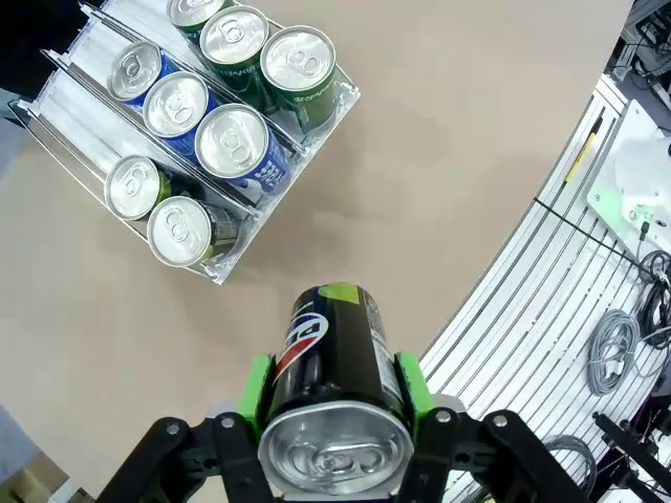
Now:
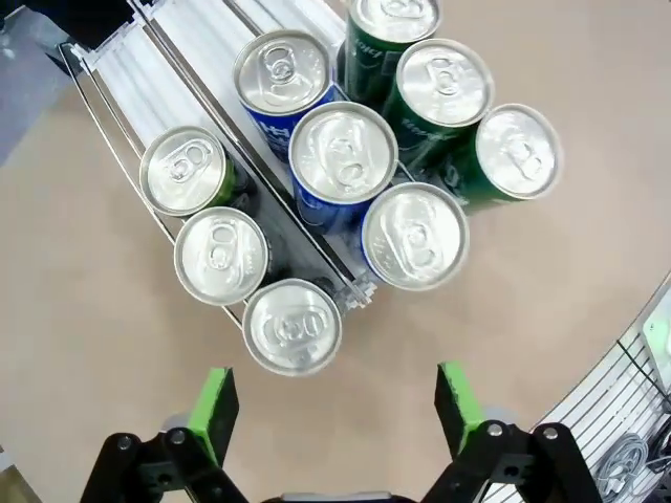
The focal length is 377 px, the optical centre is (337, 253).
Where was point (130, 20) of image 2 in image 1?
[55, 68]
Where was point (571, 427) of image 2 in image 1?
[541, 311]
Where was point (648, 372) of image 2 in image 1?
[611, 245]
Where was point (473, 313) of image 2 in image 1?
[366, 209]
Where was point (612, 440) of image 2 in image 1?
[595, 320]
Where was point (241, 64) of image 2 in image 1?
[112, 76]
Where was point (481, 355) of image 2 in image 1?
[386, 244]
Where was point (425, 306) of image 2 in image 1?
[321, 212]
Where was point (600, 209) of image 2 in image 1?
[470, 91]
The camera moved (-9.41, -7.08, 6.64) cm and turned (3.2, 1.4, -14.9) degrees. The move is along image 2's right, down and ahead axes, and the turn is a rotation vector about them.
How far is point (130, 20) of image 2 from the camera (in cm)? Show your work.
Match in image 1: (55, 68)
Lens distortion: too large to triangulate
Depth by eye: about 30.5 cm
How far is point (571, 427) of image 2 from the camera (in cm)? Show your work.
Match in image 1: (541, 311)
Lens distortion: too large to triangulate
Depth by eye: about 46.1 cm
